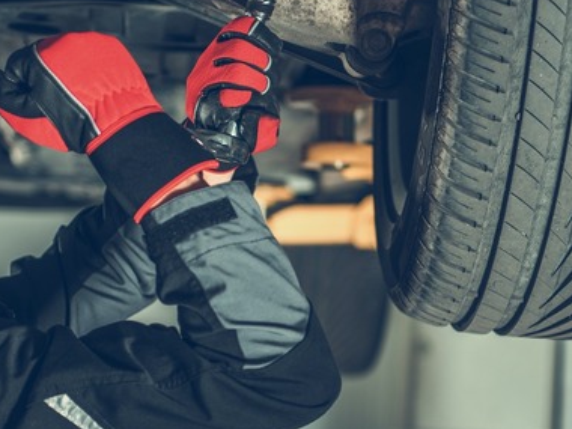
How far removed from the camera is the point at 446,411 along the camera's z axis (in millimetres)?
5046

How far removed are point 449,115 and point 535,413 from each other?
12.2ft

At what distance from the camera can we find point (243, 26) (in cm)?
153

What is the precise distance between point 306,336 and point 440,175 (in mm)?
256

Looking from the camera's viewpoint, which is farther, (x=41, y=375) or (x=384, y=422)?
(x=384, y=422)

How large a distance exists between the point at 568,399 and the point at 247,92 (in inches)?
146

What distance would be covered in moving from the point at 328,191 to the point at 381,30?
1193mm

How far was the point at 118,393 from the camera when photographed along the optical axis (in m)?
1.39

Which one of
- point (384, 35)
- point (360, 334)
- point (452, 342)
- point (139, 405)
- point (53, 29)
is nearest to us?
point (139, 405)

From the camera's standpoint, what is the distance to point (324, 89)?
208 cm

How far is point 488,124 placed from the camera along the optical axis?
1487 millimetres

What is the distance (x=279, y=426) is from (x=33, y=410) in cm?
26

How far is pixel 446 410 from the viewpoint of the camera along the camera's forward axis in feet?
16.6

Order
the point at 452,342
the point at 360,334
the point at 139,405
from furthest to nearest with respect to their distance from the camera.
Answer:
the point at 452,342 > the point at 360,334 > the point at 139,405

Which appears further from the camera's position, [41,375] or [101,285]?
[101,285]

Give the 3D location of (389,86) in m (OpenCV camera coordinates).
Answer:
(0.13, -0.16, 1.73)

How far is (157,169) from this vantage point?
4.68 ft

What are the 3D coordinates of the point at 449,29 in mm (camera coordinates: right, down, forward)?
(176, -200, 1481)

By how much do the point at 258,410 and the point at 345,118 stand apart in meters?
1.02

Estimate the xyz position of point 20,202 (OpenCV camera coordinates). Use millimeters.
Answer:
(-643, -29, 3263)

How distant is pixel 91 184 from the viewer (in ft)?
9.63

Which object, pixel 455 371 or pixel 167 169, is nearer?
pixel 167 169

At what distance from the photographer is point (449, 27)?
1482 millimetres
